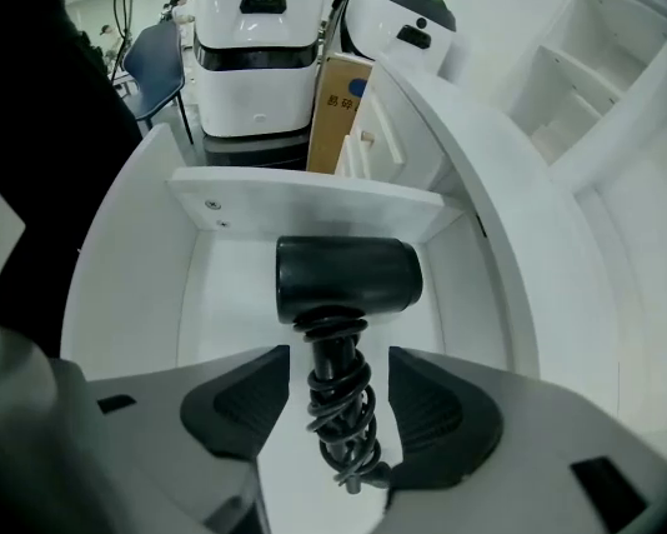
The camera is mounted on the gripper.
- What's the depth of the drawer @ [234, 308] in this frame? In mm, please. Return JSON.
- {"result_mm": 167}
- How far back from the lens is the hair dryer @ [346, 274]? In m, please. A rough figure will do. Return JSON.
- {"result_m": 0.12}
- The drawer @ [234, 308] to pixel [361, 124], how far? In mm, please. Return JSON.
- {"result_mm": 445}
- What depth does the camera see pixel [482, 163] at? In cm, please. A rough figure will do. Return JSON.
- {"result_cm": 13}
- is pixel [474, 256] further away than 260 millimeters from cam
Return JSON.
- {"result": false}
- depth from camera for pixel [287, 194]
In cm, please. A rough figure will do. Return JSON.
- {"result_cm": 14}
